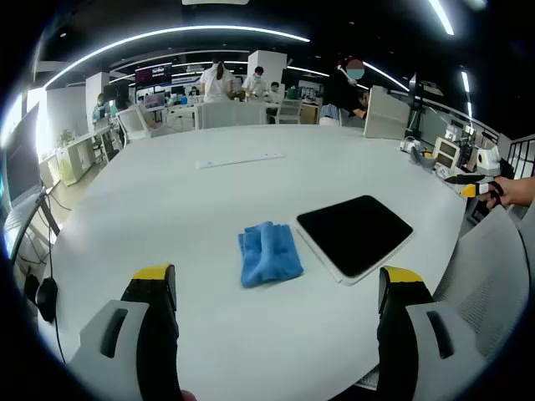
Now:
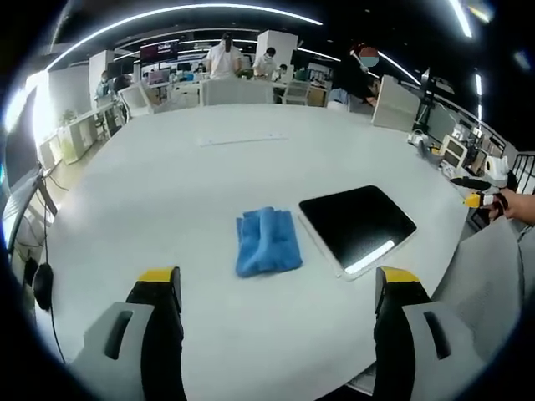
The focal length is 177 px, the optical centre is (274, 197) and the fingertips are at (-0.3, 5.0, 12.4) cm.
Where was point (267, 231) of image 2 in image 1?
[268, 244]
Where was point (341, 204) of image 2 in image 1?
[338, 214]
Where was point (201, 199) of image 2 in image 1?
[203, 218]
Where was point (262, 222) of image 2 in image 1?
[262, 236]
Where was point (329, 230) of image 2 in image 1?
[328, 239]
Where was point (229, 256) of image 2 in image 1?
[232, 269]
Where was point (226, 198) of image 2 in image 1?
[227, 216]
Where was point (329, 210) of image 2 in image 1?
[327, 221]
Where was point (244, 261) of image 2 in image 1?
[248, 272]
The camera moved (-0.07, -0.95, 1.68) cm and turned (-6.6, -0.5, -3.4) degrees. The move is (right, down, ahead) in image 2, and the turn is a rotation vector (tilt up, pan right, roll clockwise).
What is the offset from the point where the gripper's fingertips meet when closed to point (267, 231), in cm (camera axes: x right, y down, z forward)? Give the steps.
Same point in image 1: (268, 244)
Lens distortion: too large to triangulate
Estimated depth ≈ 25.0 cm
Right of the camera = (x - centre x) × depth / focal length = (267 - 274) × 25.0 / 177 = -1.0 cm
Down from the camera = (y - centre y) × depth / focal length = (231 - 197) × 25.0 / 177 = 4.8 cm
From the fingertips = (right, down, depth) - fingertips = (-1.0, 4.8, 25.0) - (-0.3, 5.0, 12.4) = (-0.7, -0.2, 12.6) cm
Between the fingers? no
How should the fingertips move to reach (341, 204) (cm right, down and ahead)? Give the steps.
Same point in image 1: (338, 214)
Lens distortion: small
With the camera's turn undone = (338, 214) rotated by (6.6, 0.5, 3.4) degrees = (339, 197)
Parallax in y = 197 - 204 = -7 px, too small to triangulate
Estimated depth ≈ 33.7 cm
Right of the camera ≈ 13.5 cm
Down from the camera ≈ 1.4 cm
From the fingertips = (right, down, depth) - fingertips = (13.5, 1.4, 33.7) - (-0.3, 5.0, 12.4) = (13.8, -3.6, 21.3) cm
Between the fingers? no
